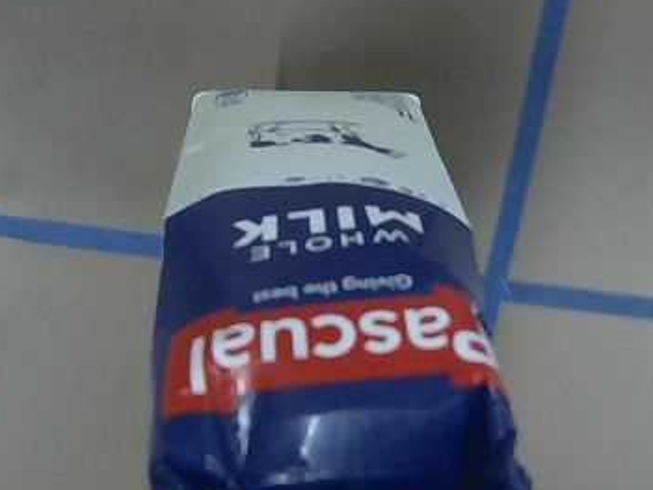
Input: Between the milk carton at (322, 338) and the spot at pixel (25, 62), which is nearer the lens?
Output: Pretty sure it's the milk carton at (322, 338).
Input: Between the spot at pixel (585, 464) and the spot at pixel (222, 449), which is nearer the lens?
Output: Pretty sure it's the spot at pixel (222, 449).
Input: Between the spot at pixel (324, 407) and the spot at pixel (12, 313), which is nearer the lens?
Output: Pretty sure it's the spot at pixel (324, 407).
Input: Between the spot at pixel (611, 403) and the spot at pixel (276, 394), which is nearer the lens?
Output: Pretty sure it's the spot at pixel (276, 394).
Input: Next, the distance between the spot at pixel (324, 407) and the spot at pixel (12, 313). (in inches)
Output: It's about 10.2 in.
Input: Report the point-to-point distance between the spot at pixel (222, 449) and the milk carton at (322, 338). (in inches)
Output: Around 0.9 in, point to point.
